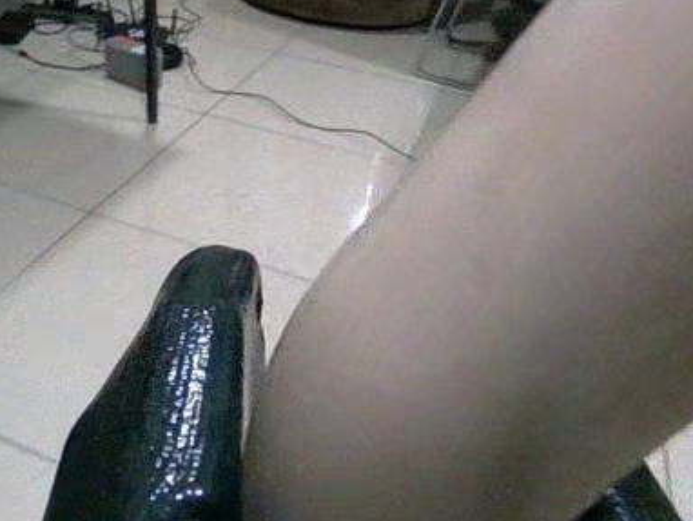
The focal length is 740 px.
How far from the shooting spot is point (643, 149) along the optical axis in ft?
0.187

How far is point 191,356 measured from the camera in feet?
0.220

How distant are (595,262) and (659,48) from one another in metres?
0.017

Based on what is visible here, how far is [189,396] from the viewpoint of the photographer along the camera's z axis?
6.3 cm

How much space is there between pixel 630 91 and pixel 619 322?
0.018 metres

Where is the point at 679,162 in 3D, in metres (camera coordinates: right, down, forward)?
(0.024, -0.007, 0.056)

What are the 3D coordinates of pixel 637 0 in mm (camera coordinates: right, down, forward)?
(22, -20, 58)

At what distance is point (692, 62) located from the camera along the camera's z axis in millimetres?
55

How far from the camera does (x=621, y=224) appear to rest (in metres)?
0.058

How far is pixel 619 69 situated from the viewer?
0.191ft

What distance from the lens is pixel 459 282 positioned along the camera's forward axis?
2.53 inches

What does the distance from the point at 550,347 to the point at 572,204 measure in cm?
1.2

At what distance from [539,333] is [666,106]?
0.064 feet

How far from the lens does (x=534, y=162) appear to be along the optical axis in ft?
0.202

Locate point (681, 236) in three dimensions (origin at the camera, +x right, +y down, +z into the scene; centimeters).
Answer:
(2.4, -0.2, 5.8)

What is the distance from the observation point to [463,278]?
64mm
